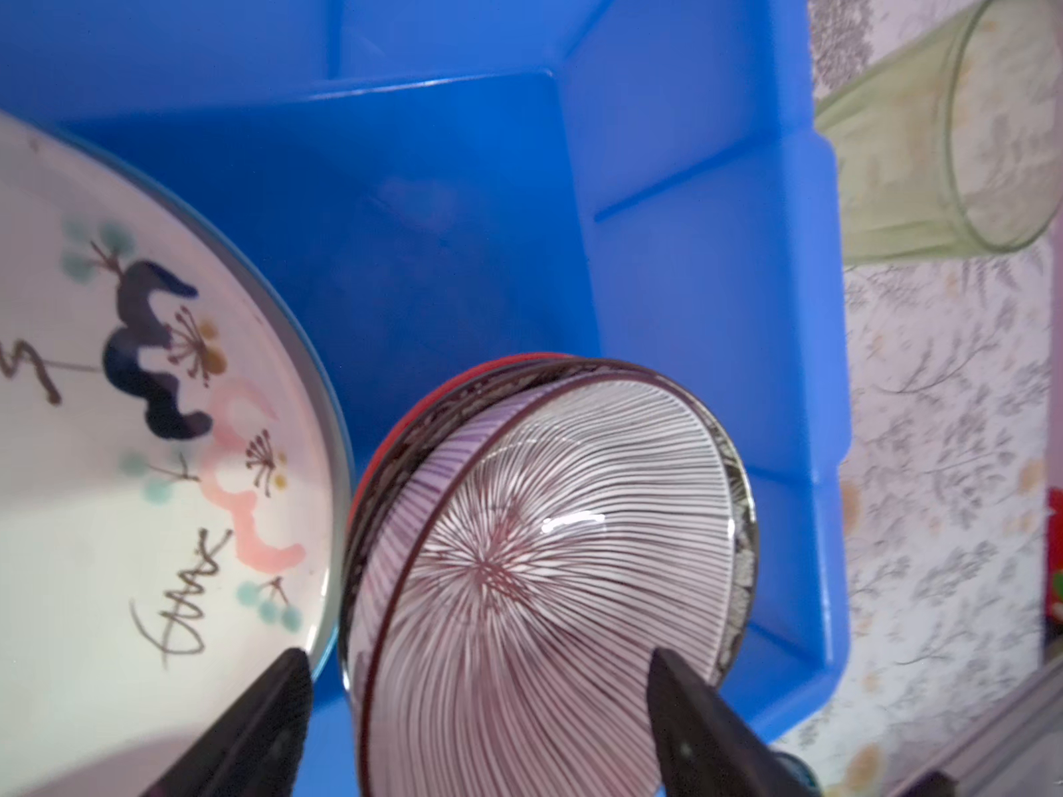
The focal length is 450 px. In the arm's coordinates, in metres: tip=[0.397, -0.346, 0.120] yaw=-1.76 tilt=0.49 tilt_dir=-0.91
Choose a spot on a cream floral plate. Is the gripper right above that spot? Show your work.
Cream floral plate: at (108, 449)
Going straight down, the gripper lands at: (433, 592)
Offset right in the image: about -0.086 m
Offset up in the image: about 0.040 m
Image right, in the arm's axes = (cos(yaw), sin(yaw)) = (cos(-1.76), sin(-1.76)) = (-0.188, -0.982)
Image up, in the arm's axes = (-sin(yaw), cos(yaw)) = (0.982, -0.188)
Move = offset right * image right + offset up * image up = -0.086 * (-0.188, -0.982) + 0.040 * (0.982, -0.188) = (0.055, 0.077) m
New position = tip + move = (0.397, -0.346) + (0.055, 0.077) = (0.452, -0.269) m
Length of the move = sqrt(0.055^2 + 0.077^2) = 0.095 m
Lined up (within 0.02 m)? 0.095 >= 0.02, so no
